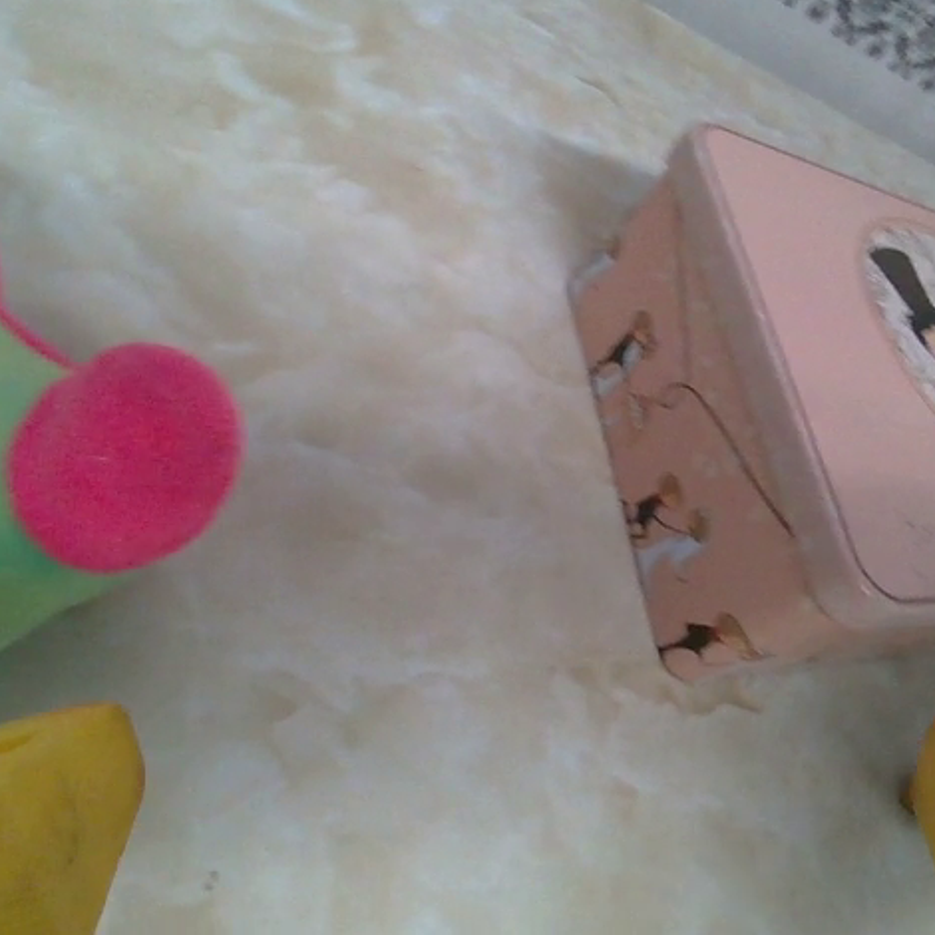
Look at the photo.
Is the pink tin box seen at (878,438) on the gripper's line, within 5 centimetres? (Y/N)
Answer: N
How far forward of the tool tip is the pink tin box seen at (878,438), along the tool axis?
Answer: That'd be 5.7 inches.
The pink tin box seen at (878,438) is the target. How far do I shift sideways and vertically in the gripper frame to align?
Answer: The gripper should go 4.1 inches to the right and 0.9 inches down.
